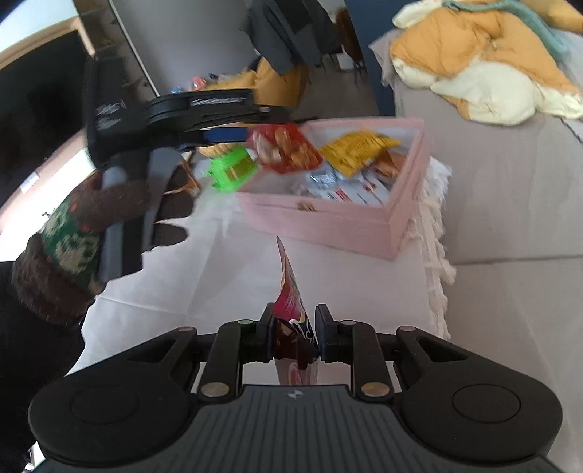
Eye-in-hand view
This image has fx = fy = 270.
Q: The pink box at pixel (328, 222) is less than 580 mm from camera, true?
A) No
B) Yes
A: B)
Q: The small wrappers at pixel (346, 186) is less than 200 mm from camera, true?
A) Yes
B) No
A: B)
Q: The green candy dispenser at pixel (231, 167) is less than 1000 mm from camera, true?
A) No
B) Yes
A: B)
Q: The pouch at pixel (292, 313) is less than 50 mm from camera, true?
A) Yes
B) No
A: B)
